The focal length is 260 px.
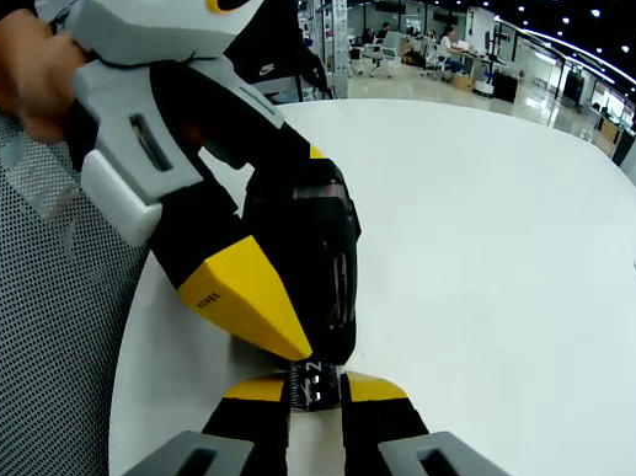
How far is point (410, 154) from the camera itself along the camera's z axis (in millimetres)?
283

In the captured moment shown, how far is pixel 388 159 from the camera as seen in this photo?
0.27 meters

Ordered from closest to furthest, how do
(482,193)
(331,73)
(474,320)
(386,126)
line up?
(474,320) < (482,193) < (386,126) < (331,73)

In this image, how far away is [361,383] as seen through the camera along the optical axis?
3.54 inches

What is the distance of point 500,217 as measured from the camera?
20.6cm

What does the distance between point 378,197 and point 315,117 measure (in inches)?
8.43

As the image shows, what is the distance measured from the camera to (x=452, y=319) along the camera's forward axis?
0.468ft

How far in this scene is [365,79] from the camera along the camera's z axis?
3.53 metres

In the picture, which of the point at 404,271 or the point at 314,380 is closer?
the point at 314,380

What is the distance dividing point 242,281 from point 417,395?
4.34 inches

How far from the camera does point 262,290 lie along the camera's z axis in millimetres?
79

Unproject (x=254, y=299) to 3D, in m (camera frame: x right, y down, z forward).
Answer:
(-0.019, 0.019, 0.076)

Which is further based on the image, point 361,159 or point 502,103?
point 502,103

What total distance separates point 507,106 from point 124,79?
511.0 cm

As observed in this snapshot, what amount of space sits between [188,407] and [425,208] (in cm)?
23.0

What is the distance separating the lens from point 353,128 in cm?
33.6

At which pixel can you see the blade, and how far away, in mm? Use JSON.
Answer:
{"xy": [314, 375], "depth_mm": 109}

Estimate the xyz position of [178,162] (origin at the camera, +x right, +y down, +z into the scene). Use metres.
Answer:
(-0.044, -0.025, 0.073)
